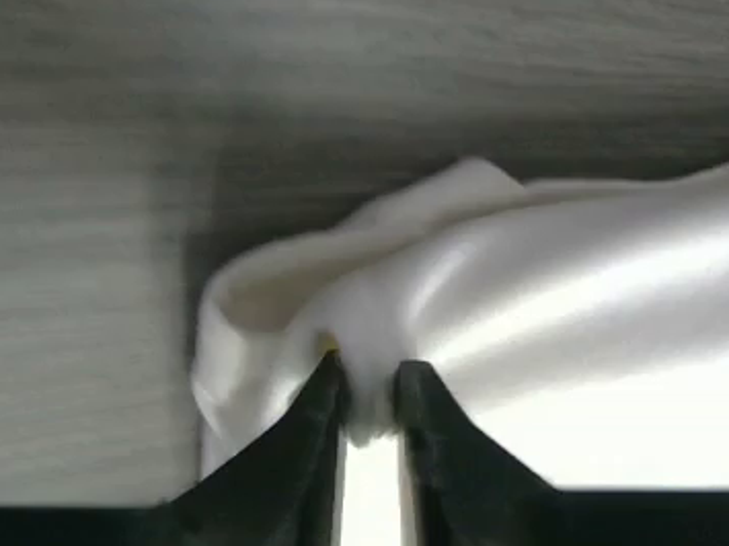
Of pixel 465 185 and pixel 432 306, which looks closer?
pixel 432 306

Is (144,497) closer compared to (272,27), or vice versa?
(272,27)

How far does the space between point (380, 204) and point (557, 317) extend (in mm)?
49

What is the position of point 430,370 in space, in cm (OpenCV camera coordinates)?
(1.0, 1.5, 12.5)

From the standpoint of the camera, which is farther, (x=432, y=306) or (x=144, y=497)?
(x=144, y=497)

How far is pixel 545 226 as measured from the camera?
0.607 ft

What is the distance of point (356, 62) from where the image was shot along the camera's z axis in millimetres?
166

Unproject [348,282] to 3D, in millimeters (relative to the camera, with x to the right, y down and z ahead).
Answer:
(-3, 2, 167)

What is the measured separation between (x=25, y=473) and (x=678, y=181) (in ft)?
0.624

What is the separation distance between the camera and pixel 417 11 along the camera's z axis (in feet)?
0.543

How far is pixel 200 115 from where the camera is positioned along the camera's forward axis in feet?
0.520

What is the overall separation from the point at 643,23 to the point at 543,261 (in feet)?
0.220

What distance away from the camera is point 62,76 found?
0.465 feet

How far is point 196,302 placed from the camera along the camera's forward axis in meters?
0.187

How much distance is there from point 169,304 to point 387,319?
0.175 feet

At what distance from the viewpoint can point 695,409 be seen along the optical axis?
0.283 meters

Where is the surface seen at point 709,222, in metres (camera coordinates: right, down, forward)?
(0.087, -0.013, 0.199)

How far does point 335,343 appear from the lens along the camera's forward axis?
0.505 feet

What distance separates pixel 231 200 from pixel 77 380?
0.182 ft

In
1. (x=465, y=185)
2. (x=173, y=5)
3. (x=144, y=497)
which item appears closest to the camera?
(x=173, y=5)

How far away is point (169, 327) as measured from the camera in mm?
188

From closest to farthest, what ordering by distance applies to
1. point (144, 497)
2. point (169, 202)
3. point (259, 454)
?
point (259, 454), point (169, 202), point (144, 497)

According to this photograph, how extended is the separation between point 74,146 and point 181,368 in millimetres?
67
